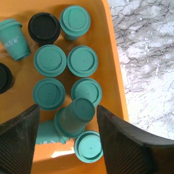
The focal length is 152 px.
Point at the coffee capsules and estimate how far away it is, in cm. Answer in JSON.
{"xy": [49, 60], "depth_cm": 16.4}
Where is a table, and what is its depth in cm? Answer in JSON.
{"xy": [154, 54], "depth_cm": 23.1}
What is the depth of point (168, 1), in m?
0.237
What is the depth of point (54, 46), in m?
0.168
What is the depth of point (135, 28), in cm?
22.8
